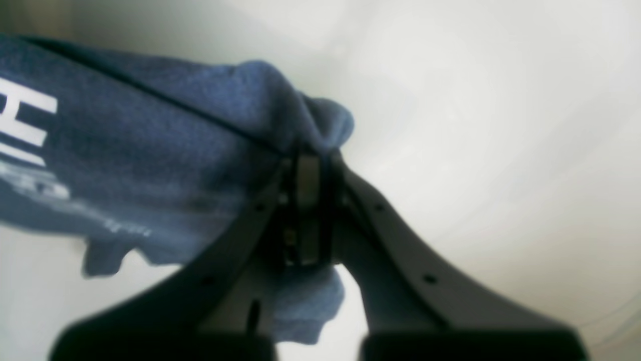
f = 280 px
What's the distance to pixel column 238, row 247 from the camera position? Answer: 0.07m.
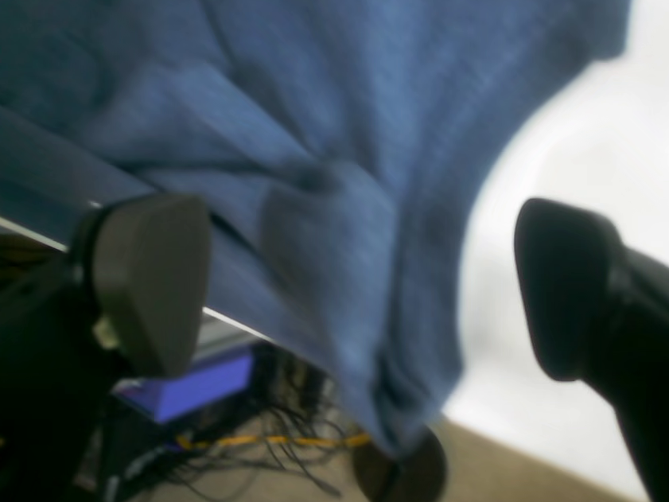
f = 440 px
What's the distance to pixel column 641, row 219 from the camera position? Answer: 0.17m.
